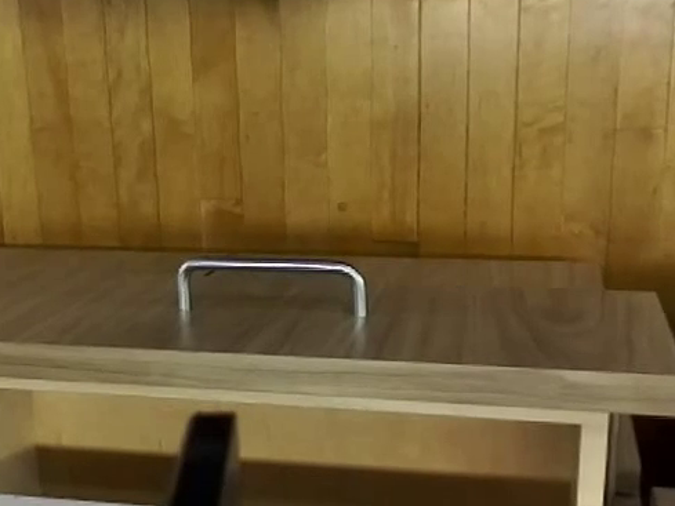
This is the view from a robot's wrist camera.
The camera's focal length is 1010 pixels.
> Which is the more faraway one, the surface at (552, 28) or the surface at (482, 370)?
Farther: the surface at (552, 28)
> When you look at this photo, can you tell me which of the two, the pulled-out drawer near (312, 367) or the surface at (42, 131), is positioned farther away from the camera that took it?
The surface at (42, 131), I'd say.
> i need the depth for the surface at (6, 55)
1.36m from the camera.
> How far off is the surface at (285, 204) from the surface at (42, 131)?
0.35m
